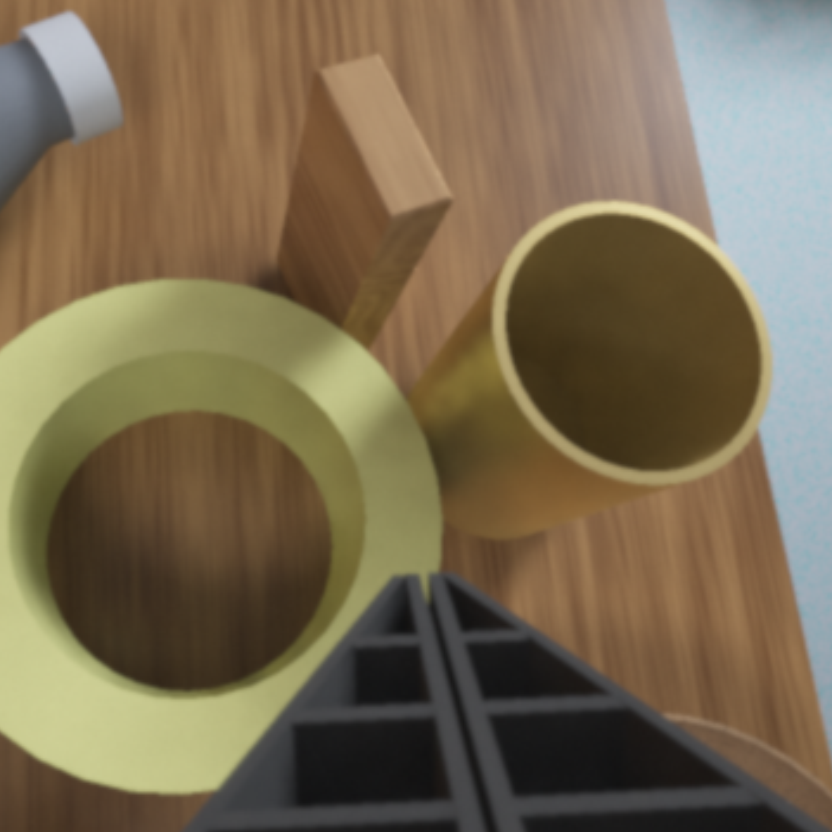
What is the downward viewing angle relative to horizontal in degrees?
68 deg
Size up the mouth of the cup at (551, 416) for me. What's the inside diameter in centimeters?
6 centimeters
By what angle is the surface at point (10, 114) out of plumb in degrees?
40 deg
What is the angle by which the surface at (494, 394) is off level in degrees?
90 deg
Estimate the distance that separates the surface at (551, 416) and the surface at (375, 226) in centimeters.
10 centimeters
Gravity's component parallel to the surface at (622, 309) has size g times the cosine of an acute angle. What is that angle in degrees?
1 deg
